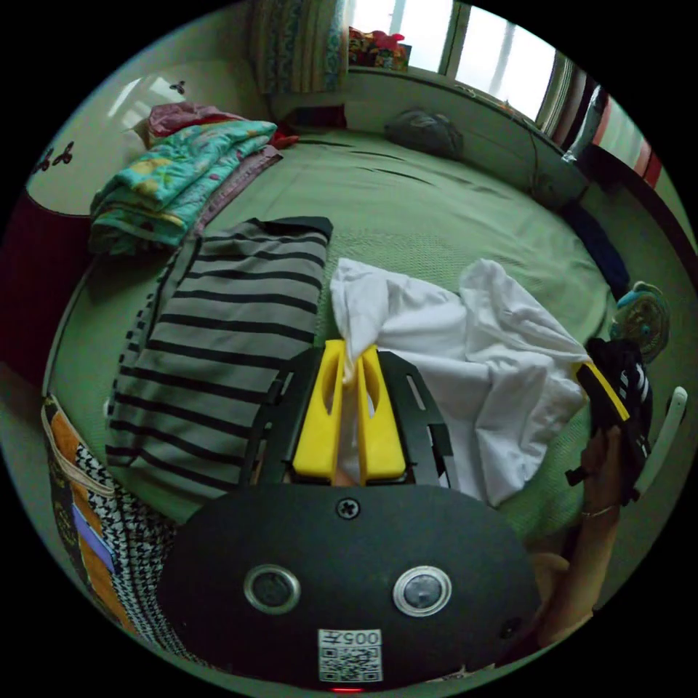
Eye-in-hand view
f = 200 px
What's the depth of the spot at column 412, row 271 in this frame? Reply in plain English.

Estimated at 33.0 cm.

How much farther into the scene does the spot at column 339, row 248 lie than the spot at column 326, row 291? Reply in plain English.

Roughly 4.5 cm farther from the camera.

please estimate depth for the spot at column 285, row 331
Reply in plain English.

22.9 cm or so.

checking depth order, the spot at column 320, row 176 or the spot at column 219, row 438 nearer the camera? Reply in plain English.

Pretty sure it's the spot at column 219, row 438.

What's the distance from my viewpoint to the spot at column 209, row 385? Reply in plain English.

That's 20.4 cm.

